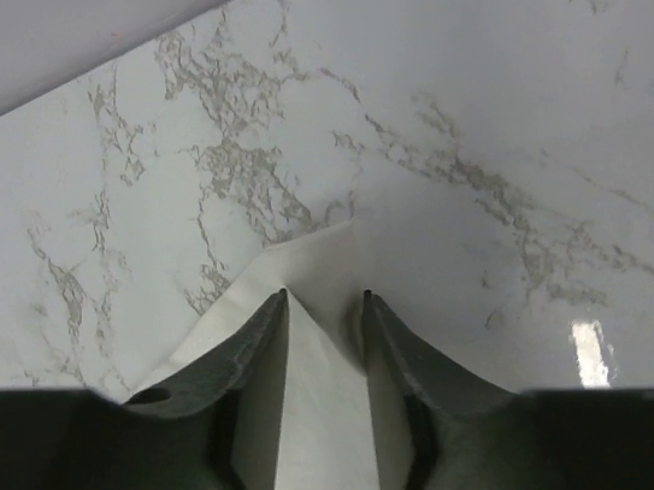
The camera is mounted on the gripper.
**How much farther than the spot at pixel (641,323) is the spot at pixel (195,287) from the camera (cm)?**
5.1 centimetres

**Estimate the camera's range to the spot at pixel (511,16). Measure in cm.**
13.1 centimetres

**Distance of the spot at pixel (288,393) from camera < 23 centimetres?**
yep

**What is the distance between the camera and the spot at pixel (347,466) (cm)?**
16.2 centimetres

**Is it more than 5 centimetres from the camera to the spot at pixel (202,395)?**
yep

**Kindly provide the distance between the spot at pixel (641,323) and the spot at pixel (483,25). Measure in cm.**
9.4 centimetres

